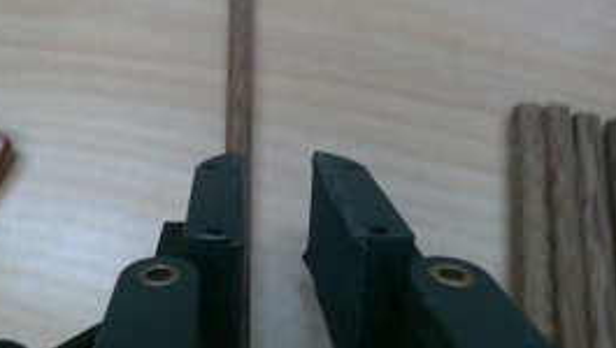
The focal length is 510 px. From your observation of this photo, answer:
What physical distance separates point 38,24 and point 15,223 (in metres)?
0.07

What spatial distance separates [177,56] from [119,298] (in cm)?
10.5

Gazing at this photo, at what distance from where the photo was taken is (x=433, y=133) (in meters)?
0.14

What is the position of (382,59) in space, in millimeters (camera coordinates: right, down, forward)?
(22, -35, 157)

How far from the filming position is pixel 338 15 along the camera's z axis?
164 millimetres

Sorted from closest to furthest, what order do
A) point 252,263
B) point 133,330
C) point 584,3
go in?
point 133,330
point 252,263
point 584,3

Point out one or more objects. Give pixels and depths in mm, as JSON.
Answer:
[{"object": "chopstick", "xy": [240, 47], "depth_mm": 152}]

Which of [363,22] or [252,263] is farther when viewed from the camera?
[363,22]

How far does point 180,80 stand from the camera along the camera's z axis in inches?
5.84

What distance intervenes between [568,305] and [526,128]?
0.05m

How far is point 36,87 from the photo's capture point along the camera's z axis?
0.471ft

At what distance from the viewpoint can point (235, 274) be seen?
0.247 ft

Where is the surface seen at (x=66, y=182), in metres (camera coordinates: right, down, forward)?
(-0.066, 0.002, 0.130)

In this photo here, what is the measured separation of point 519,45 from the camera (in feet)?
0.53

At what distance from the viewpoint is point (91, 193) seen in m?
0.13

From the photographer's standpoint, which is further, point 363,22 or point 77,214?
point 363,22

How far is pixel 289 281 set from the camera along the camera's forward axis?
123 mm
